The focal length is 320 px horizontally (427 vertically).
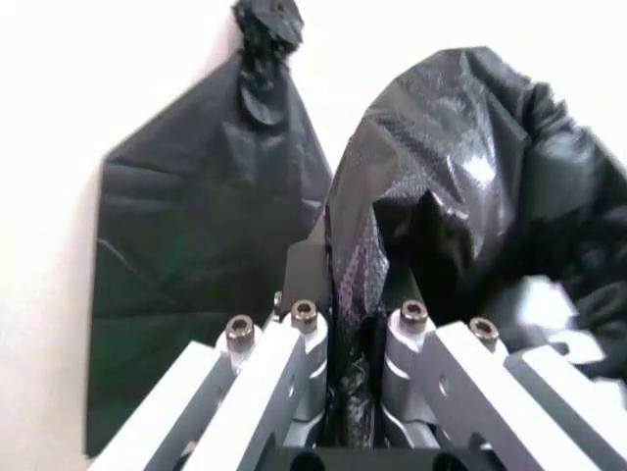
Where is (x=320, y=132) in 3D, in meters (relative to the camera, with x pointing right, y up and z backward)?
(0.012, 0.110, -0.450)

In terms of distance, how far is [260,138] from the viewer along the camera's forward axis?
0.384 metres

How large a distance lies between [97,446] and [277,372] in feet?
1.250

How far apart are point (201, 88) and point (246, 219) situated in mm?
122

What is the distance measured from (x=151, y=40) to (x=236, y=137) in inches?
4.43

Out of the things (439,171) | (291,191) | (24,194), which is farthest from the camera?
(291,191)

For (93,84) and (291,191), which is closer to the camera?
(93,84)

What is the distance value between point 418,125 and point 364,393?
7.5cm

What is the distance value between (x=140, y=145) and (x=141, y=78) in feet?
0.171

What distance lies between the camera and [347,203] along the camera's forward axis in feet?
0.370

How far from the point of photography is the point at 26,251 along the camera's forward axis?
309 mm

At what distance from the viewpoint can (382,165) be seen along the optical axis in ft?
0.357

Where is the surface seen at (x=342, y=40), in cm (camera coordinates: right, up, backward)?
(4.2, 20.4, -43.9)

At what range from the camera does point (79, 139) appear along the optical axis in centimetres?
31.4

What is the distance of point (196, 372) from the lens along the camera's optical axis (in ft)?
0.244

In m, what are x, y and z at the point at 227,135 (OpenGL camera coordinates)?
(-0.097, 0.087, -0.366)

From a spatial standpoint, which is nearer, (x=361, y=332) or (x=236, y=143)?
(x=361, y=332)

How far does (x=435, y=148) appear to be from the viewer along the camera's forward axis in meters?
0.115

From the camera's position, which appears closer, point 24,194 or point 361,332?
point 361,332

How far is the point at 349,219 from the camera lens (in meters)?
0.110

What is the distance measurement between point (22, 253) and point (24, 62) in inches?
5.29

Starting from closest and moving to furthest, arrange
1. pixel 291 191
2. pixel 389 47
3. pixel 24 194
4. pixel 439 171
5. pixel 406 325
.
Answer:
1. pixel 406 325
2. pixel 439 171
3. pixel 24 194
4. pixel 291 191
5. pixel 389 47

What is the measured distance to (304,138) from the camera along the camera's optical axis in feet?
1.375
